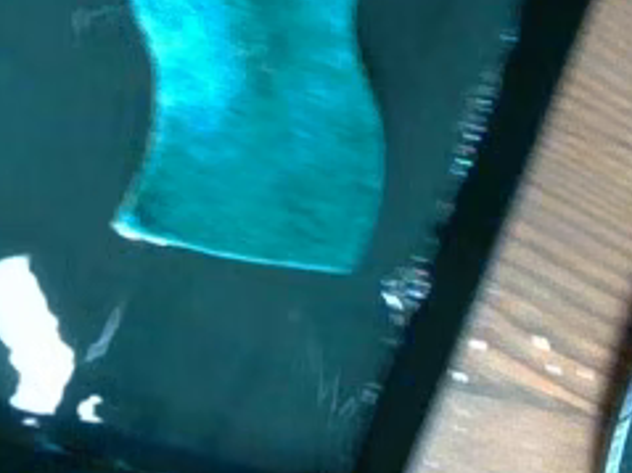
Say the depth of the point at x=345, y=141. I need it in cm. From the lens, the point at x=345, y=141 is about 24.6 cm away.
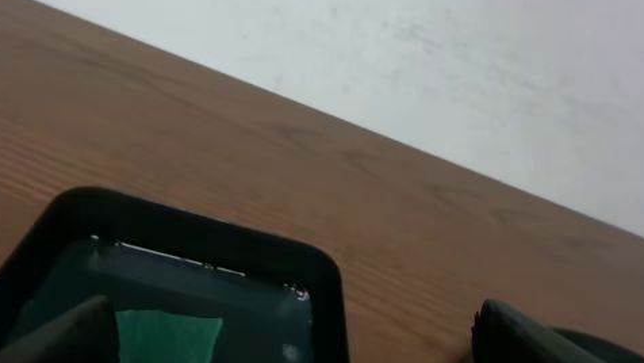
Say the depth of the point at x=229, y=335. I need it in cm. From the lens, the point at x=229, y=335 is about 27.2 cm away.
